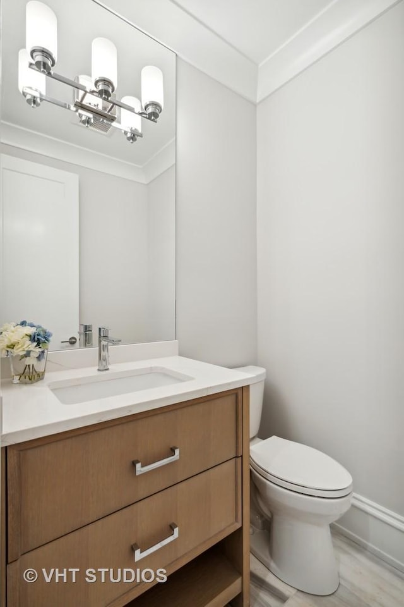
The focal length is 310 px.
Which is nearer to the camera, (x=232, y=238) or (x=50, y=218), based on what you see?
(x=50, y=218)

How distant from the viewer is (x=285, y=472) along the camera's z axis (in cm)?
123

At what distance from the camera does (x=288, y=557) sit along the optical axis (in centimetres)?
124

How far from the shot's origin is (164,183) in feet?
5.04

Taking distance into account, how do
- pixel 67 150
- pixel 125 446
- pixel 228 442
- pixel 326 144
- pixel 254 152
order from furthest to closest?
pixel 254 152 > pixel 326 144 > pixel 67 150 > pixel 228 442 > pixel 125 446

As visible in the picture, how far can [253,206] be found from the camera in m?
1.92

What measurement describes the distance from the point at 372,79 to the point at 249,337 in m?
1.39

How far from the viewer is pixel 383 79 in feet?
4.39

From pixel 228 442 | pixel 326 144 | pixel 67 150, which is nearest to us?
pixel 228 442

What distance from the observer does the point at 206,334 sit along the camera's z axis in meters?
1.69

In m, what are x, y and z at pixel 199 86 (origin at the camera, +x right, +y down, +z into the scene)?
(-0.02, -1.17, 1.66)

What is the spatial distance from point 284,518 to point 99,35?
2181 mm

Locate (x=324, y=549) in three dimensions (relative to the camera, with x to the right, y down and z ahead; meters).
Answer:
(0.48, 0.96, 1.20)

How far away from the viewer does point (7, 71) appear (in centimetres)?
112

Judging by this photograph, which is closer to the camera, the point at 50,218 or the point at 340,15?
the point at 50,218

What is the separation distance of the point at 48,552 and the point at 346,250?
5.07 ft

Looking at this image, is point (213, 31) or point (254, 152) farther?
point (254, 152)

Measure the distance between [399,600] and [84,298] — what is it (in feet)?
5.45

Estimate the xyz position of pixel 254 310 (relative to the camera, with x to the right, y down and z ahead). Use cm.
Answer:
(32, 5, 192)

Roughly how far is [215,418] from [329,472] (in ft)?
1.92

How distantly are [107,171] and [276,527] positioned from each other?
5.61 ft

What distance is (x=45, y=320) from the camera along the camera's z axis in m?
1.20

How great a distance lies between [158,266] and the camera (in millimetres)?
1517
